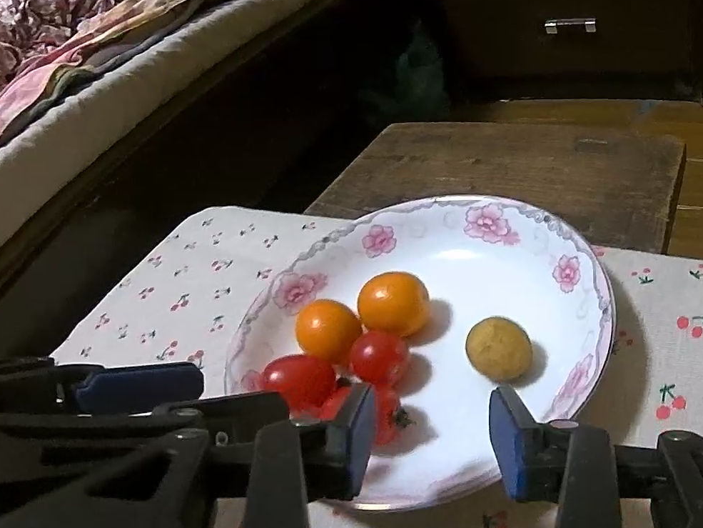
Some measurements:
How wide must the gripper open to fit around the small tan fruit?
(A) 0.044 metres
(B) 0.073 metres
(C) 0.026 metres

C

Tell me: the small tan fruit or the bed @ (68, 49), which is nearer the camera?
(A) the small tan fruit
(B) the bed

A

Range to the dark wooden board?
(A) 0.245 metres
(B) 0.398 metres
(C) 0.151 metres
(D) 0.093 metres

B

